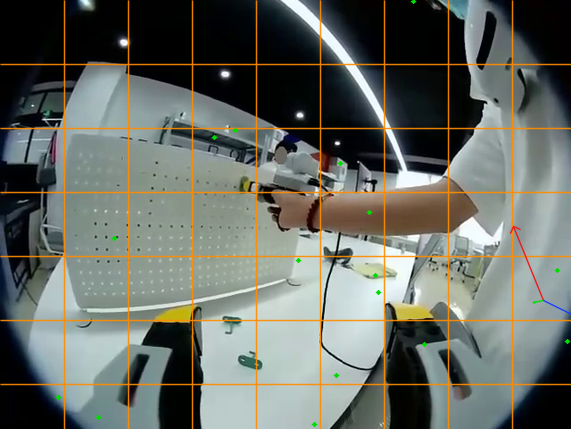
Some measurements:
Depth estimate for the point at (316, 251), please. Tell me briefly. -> Roughly 1.21 m.
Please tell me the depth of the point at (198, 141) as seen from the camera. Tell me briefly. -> 2.48 m, roughly.
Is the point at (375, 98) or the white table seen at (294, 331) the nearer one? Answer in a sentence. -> The white table seen at (294, 331) sits closer.
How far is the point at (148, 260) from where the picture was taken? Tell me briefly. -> 0.32 m from the camera.
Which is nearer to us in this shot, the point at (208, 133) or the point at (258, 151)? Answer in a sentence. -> I'd say the point at (208, 133).
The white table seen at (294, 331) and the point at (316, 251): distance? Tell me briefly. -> Around 0.84 m, point to point.
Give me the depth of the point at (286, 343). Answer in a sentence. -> The camera is 0.34 m from the point at (286, 343).
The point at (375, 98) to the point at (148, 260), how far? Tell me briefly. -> Straight line: 2.71 m.
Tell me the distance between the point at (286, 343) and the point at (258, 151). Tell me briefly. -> ~3.14 m
